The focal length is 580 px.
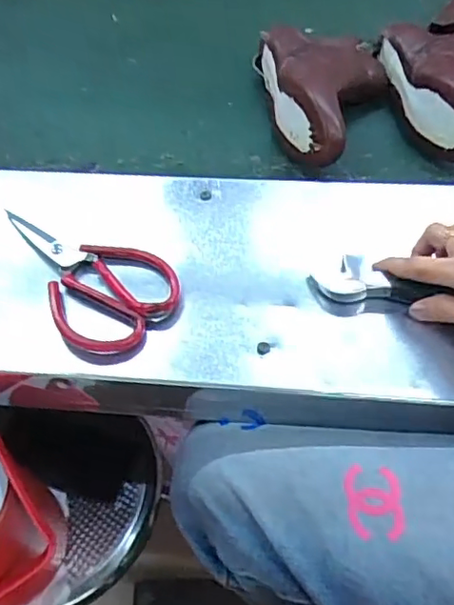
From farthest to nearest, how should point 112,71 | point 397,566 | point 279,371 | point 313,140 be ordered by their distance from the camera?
point 112,71, point 313,140, point 279,371, point 397,566

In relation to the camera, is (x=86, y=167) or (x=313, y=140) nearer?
(x=313, y=140)

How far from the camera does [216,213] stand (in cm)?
55.8

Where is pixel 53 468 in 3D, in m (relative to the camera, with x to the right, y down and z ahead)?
(-0.196, 0.188, 0.670)

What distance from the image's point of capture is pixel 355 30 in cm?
128.9

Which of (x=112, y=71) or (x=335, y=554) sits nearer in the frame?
(x=335, y=554)

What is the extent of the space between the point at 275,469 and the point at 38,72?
603 mm

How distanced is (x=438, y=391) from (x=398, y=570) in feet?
0.418

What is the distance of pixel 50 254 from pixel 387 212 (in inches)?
13.30

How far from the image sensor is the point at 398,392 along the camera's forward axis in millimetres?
436

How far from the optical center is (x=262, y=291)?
504 millimetres

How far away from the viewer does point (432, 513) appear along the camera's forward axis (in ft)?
1.343

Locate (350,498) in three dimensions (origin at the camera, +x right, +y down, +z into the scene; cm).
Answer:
(8.9, 14.1, 42.3)

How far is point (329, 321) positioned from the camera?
477 millimetres

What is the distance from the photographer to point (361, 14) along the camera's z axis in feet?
4.103

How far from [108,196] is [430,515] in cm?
39.4

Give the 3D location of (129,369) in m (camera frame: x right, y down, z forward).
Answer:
(-0.077, 0.052, 0.464)

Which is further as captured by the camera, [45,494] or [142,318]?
[45,494]

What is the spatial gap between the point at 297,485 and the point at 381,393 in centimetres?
9.3

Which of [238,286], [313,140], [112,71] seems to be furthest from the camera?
[112,71]

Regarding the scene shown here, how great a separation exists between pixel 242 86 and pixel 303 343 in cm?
43.4

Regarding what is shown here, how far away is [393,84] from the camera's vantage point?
65.8cm

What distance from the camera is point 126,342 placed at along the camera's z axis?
0.476 metres
